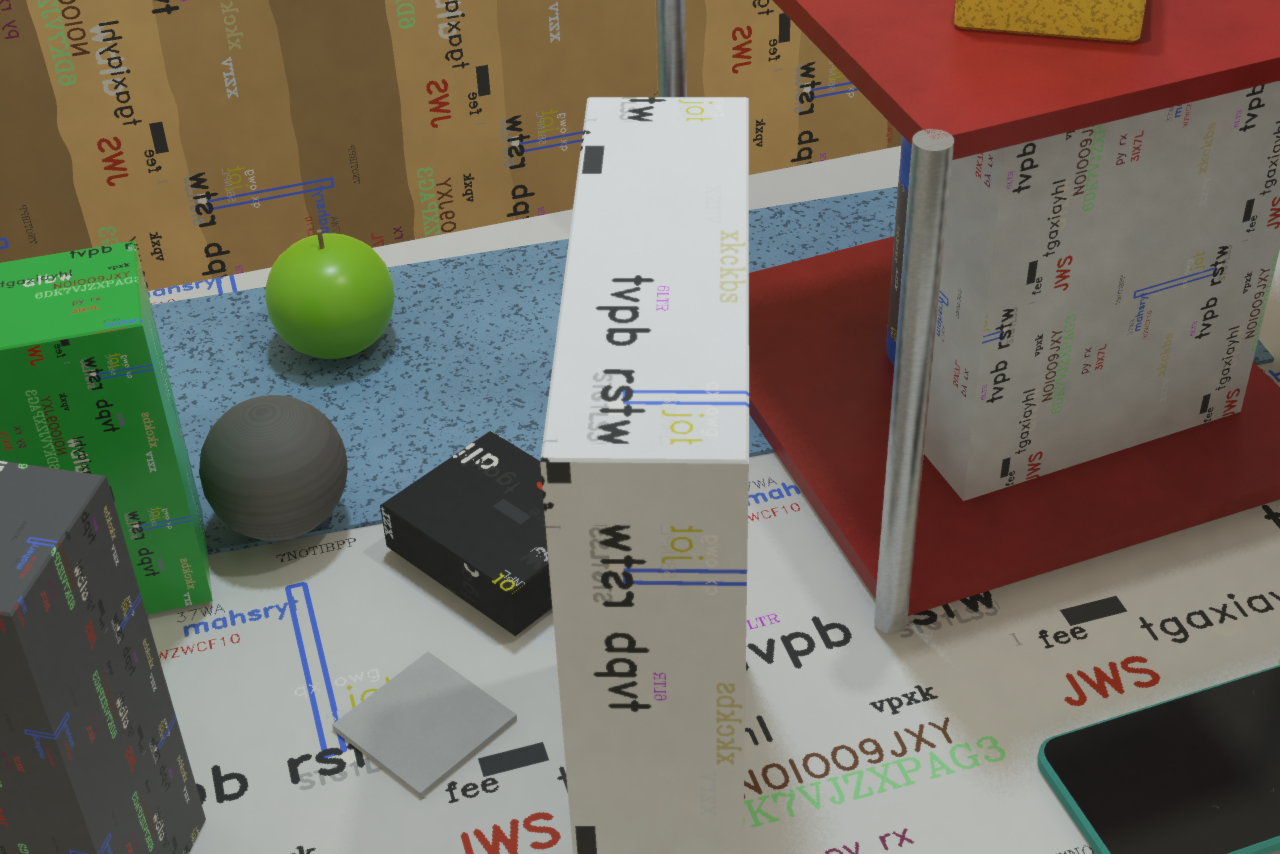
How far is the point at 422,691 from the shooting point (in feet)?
2.546

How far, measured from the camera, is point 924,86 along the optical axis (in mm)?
671

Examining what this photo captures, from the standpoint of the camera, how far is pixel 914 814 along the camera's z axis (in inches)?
28.53

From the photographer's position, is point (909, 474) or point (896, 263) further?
point (896, 263)

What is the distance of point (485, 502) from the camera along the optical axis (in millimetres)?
826

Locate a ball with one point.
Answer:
(273,467)

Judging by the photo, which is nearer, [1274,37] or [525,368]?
[1274,37]

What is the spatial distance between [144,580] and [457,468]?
14.7 centimetres

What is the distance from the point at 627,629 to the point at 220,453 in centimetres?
34.8

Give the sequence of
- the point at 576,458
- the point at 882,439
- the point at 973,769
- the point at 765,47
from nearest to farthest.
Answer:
the point at 576,458
the point at 973,769
the point at 882,439
the point at 765,47

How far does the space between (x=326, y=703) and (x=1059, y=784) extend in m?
0.305

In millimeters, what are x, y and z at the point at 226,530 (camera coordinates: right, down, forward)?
(-193, 48, 857)

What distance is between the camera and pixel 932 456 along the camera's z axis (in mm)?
859

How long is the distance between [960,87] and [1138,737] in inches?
10.75

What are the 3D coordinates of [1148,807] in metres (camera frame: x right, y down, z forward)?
(0.198, 0.148, 0.714)

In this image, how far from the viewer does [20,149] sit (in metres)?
1.309

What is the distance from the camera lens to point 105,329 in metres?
0.718

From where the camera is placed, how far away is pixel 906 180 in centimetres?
85.1

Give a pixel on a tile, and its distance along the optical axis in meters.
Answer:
(424, 723), 0.762 meters
